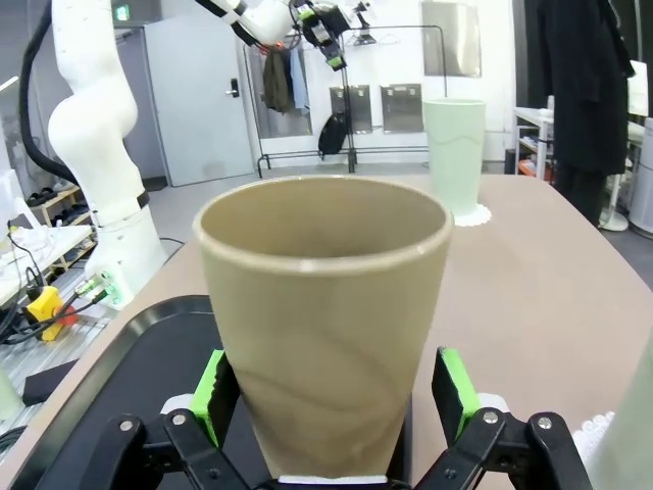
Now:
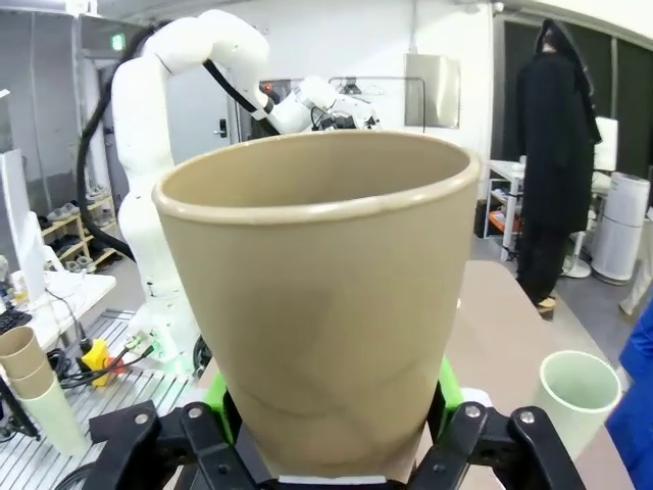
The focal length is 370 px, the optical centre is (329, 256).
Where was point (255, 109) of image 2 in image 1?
[225, 13]
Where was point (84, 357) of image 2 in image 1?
[30, 306]
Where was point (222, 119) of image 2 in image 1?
[234, 79]
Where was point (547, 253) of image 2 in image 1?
[583, 199]
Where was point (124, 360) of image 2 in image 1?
[74, 307]
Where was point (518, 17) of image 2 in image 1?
out of view
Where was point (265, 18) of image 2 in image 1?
out of view
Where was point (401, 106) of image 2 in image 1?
[419, 55]
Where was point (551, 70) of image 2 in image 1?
[573, 1]
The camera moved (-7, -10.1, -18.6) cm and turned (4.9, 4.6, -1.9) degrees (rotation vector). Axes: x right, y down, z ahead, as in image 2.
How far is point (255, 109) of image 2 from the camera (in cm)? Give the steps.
Same point in image 1: (225, 13)
Lens distortion: too large to triangulate
Depth by eye ≈ 84.4 cm
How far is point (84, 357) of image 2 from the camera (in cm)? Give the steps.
Same point in image 1: (30, 306)
Lens distortion: too large to triangulate
Depth by eye ≈ 64.6 cm
